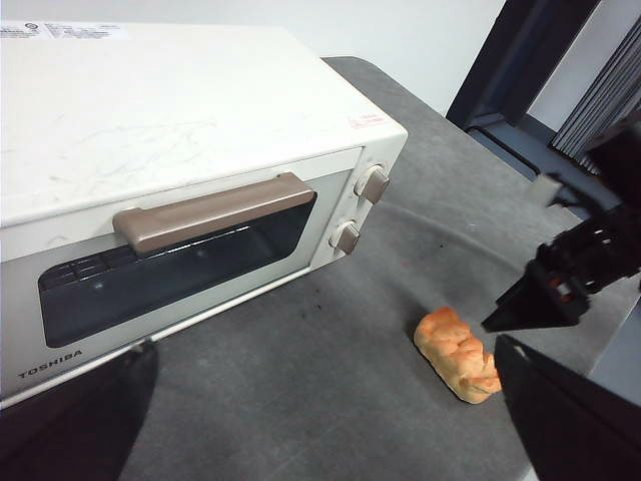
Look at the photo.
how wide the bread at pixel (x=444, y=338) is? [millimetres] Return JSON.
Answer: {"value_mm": 57}
